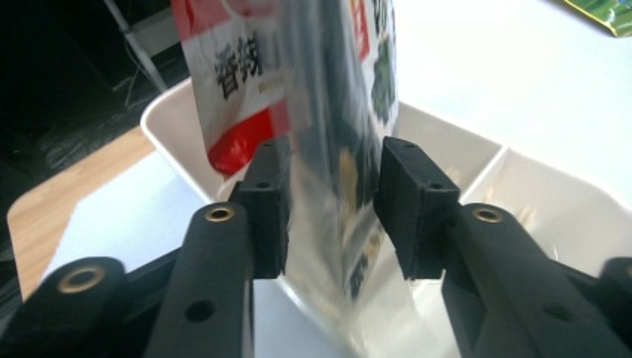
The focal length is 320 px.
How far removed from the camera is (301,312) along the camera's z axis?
0.19 m

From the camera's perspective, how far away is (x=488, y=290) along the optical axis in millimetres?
60

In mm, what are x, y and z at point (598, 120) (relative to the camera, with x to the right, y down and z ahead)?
(216, -45, 246)

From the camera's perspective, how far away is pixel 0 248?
3.877 ft

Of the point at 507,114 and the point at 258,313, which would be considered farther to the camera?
the point at 507,114

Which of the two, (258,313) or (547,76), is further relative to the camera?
(547,76)

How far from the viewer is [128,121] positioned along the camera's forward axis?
156.9 centimetres

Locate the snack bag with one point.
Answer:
[298,90]

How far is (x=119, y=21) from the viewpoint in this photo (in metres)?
1.36

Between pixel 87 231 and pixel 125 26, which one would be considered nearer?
pixel 87 231

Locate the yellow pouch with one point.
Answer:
[607,14]

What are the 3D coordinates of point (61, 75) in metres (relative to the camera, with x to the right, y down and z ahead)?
(-1.090, -0.446, 1.375)

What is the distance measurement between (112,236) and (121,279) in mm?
242

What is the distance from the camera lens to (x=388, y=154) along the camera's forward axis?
10.1 centimetres

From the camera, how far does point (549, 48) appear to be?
31.3 centimetres

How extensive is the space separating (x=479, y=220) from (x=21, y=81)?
1.83 meters

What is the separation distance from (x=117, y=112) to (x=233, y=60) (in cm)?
168.5

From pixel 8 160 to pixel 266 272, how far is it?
1.80 metres

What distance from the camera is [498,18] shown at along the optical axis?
14.33 inches
